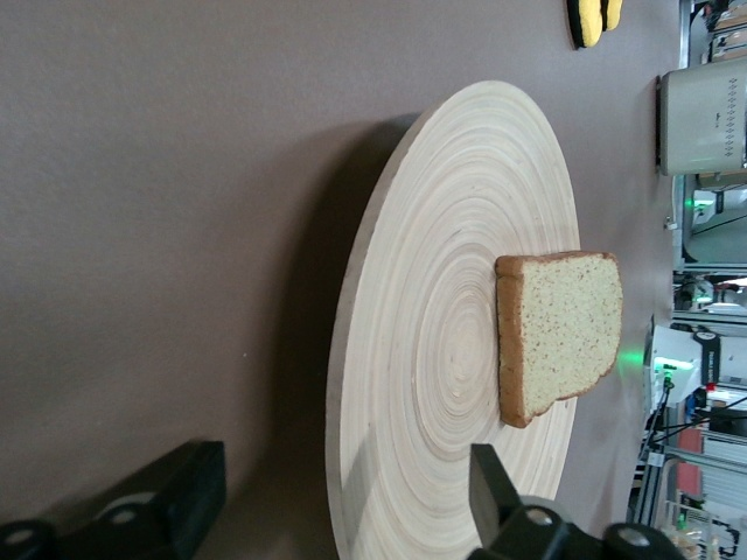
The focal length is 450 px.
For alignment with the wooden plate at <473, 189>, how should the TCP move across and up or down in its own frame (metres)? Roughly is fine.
You'd go 0.06m right and 0.11m up.
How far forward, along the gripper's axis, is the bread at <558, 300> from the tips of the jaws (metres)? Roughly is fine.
Approximately 0.15m.
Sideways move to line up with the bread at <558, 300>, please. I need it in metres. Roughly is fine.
Just about 0.14m right.
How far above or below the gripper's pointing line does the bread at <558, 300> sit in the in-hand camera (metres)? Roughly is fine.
I'd say 0.04m up.
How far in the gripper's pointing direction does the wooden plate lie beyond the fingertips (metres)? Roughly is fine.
0.10m forward.
